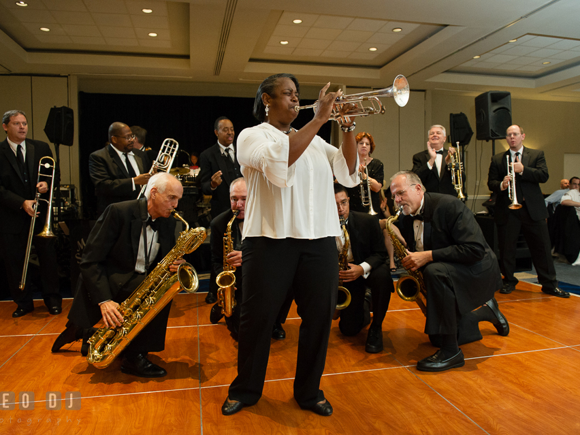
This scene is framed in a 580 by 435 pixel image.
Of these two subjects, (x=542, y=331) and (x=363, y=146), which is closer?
(x=542, y=331)

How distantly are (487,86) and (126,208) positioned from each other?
8551 millimetres

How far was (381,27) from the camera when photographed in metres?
6.11

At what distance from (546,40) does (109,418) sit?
746 centimetres

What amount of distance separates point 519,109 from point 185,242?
10085 mm

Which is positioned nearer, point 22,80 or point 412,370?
point 412,370

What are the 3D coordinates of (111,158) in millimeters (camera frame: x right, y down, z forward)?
(-1561, -512, 3819)

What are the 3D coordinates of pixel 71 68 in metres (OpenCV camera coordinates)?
(-3.64, -2.48, 7.28)

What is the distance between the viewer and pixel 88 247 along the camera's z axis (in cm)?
239

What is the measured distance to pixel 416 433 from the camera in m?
1.83

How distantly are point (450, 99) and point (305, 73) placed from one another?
12.5 ft

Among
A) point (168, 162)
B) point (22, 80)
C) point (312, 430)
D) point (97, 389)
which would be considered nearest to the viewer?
point (312, 430)

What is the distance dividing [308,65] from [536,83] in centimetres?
495

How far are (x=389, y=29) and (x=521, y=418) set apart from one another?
560 centimetres

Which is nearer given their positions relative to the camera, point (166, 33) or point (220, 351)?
point (220, 351)

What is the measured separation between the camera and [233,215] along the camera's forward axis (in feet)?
10.4

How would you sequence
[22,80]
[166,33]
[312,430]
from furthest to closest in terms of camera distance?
[22,80] → [166,33] → [312,430]

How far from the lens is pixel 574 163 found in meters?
10.7

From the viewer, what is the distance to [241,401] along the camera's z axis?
201cm

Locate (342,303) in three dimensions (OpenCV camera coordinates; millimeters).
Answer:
(348, 572, 2885)

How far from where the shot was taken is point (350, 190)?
4365 mm

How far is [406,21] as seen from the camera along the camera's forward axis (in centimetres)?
540

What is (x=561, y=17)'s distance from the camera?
5.28 metres
